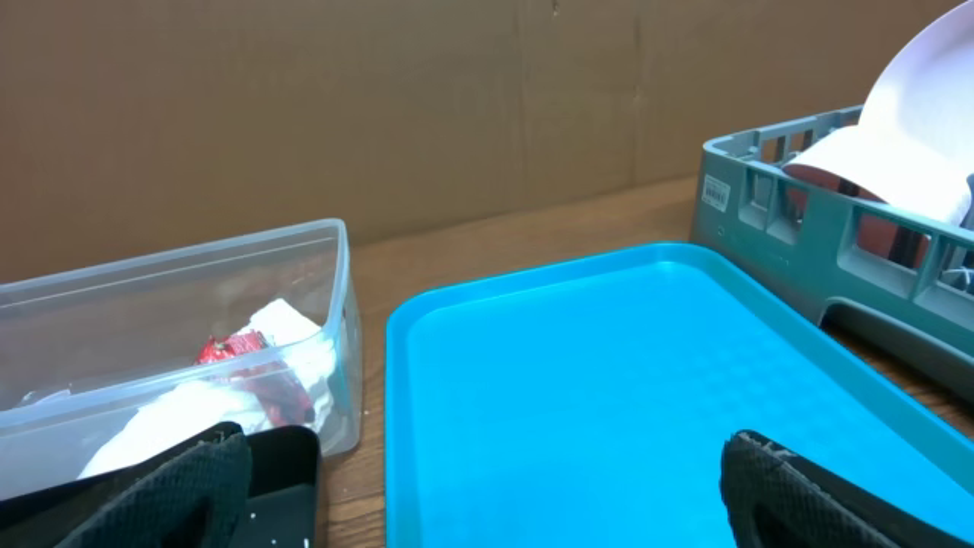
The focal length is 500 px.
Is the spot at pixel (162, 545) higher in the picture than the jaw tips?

No.

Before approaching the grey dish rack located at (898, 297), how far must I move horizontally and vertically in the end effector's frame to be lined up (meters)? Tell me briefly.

You'd move 0.257 m right and 0.074 m down.

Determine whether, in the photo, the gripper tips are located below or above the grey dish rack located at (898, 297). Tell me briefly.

The gripper tips appear below the grey dish rack located at (898, 297) in the photo.

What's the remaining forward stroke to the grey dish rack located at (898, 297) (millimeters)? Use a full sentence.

The remaining forward travel before the fingers are even with the grey dish rack located at (898, 297) is 199 mm.

